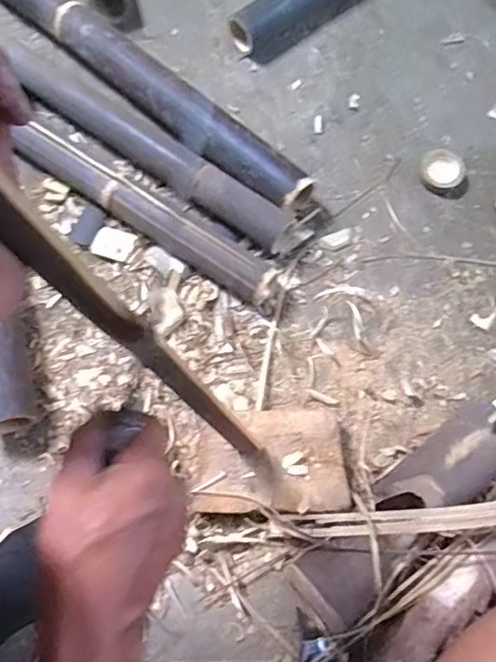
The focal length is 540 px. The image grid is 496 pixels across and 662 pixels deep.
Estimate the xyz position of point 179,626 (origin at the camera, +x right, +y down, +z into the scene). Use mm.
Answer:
(-73, 316, 584)

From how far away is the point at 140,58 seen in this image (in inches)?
30.84

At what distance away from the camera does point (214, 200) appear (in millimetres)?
723

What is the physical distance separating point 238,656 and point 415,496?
25.2 centimetres

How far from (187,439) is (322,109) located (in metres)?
0.53

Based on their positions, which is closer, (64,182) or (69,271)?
(69,271)

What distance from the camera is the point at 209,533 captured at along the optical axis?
607 millimetres

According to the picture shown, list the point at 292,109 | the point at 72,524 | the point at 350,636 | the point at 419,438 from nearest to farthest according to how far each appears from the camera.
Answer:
the point at 72,524 < the point at 350,636 < the point at 419,438 < the point at 292,109

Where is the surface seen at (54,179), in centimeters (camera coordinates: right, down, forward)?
(-27.1, -21.2, 76.2)

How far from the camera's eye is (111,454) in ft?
1.02

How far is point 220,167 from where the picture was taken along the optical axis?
72.1 cm

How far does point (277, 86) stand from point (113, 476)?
2.336 ft

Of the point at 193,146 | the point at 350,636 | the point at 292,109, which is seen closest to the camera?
the point at 350,636

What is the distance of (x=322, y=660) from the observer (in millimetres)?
556

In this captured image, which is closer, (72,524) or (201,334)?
(72,524)

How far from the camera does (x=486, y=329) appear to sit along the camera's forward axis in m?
0.70

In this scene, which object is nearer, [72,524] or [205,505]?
[72,524]

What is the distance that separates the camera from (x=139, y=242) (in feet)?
2.41

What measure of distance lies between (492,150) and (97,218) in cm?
58.3

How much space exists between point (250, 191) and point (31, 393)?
1.217 ft

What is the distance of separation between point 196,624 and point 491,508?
0.33 meters

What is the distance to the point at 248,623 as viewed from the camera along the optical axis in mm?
585

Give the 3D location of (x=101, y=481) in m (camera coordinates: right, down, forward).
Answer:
(-0.080, 0.082, 0.300)
